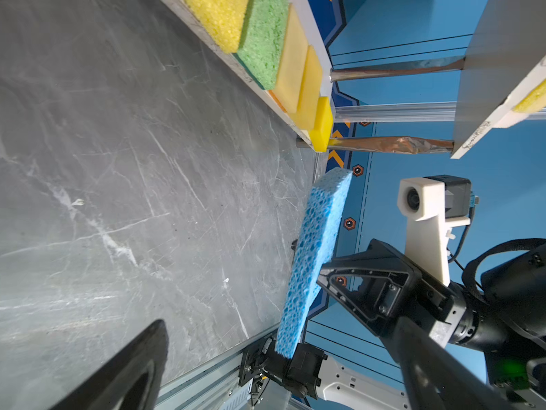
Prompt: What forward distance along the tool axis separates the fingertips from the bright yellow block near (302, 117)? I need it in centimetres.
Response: 34.2

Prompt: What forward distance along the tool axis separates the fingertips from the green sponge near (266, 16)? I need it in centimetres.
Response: 26.7

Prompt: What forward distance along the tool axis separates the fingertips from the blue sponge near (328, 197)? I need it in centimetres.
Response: 5.3

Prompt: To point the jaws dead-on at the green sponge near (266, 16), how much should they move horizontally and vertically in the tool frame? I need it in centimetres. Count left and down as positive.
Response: [1.4, -14.8]

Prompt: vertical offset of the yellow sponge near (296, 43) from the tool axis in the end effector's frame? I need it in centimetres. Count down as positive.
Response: -13.0

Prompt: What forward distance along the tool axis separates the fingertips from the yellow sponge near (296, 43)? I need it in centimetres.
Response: 33.3

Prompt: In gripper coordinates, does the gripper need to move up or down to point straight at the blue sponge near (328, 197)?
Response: up

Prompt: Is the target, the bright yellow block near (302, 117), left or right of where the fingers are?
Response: right

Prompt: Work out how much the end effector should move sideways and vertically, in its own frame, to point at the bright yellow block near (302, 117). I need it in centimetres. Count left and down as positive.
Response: [-4.0, -3.3]

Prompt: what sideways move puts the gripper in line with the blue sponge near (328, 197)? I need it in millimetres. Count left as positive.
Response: -27

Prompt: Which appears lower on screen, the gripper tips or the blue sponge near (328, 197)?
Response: the gripper tips

